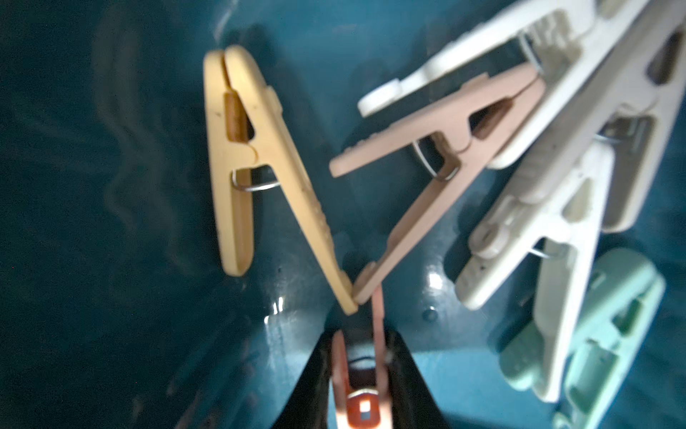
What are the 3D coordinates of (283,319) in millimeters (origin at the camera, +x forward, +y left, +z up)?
(85, 25, -36)

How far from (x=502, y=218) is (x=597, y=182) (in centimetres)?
2.4

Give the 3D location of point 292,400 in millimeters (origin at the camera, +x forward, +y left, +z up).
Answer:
(67, 17, -50)

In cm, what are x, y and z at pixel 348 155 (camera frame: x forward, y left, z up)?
(6.2, 0.1, 1.3)

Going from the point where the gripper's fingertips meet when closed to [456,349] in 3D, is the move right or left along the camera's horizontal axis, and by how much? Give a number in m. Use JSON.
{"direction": "right", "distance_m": 0.037}

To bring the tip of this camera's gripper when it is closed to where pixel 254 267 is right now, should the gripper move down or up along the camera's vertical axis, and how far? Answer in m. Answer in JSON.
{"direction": "up", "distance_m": 0.033}

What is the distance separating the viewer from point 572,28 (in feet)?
0.170

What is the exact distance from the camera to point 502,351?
88 millimetres

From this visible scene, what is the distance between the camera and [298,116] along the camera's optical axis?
6.7cm

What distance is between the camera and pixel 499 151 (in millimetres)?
61

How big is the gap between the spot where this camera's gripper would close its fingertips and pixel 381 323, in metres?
0.024

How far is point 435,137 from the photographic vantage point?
0.066m

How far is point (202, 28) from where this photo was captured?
61 mm

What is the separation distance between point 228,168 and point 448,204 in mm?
58

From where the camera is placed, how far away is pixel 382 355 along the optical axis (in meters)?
0.079

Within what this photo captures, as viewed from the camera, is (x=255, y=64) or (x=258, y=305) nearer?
(x=255, y=64)

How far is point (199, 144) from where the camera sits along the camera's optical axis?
0.223ft

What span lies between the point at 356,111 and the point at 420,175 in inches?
1.00

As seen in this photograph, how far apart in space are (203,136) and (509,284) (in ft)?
0.344

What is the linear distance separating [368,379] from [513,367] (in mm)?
51

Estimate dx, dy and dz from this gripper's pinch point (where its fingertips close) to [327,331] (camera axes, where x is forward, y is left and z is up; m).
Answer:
(-0.009, 0.010, 0.010)

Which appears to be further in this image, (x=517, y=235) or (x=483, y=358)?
(x=483, y=358)

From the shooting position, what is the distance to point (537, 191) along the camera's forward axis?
0.062m

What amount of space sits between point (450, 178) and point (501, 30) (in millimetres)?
33
